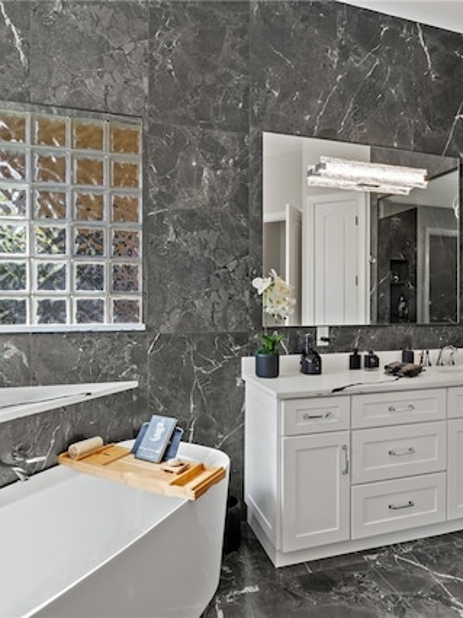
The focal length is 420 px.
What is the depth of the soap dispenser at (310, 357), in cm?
245.3
